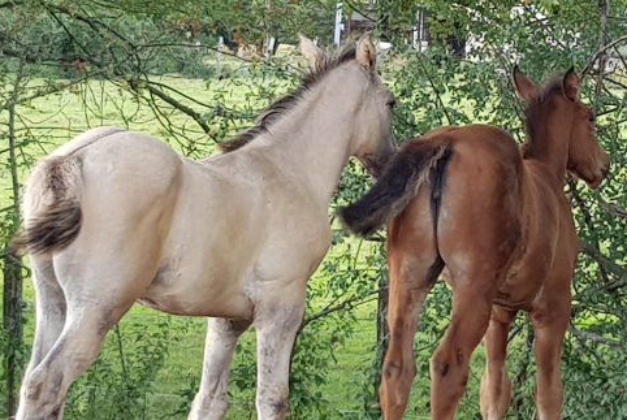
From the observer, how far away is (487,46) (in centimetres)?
764

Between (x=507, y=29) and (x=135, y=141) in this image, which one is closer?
(x=135, y=141)

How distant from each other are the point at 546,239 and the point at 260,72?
9.86 ft

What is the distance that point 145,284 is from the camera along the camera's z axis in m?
4.89

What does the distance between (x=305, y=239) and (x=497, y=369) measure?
139 cm

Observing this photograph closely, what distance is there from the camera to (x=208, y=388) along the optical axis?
219 inches

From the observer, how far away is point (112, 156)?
4.83 metres

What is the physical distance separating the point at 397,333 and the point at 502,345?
917 millimetres

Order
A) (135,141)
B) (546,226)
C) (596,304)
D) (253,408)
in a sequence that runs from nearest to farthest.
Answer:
(135,141) < (546,226) < (596,304) < (253,408)

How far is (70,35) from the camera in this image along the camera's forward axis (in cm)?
926

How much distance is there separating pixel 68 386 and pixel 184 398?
3845 mm

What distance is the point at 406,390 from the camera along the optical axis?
18.4 ft

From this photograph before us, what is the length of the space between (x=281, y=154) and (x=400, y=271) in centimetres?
76

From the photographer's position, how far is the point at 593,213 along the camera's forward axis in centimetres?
740

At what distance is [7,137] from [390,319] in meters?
4.02

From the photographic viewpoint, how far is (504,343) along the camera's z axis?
6.26 meters

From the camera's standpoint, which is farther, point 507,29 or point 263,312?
point 507,29

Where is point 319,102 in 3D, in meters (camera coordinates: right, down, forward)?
(0.03, -0.51, 5.93)

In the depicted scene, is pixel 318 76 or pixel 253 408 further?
pixel 253 408

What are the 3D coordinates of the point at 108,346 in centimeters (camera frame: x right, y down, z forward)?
(-167, 111, 1018)

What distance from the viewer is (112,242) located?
15.7 feet

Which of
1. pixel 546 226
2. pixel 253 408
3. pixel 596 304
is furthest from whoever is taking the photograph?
pixel 253 408

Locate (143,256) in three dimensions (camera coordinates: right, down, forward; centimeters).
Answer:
(-66, 18, 485)
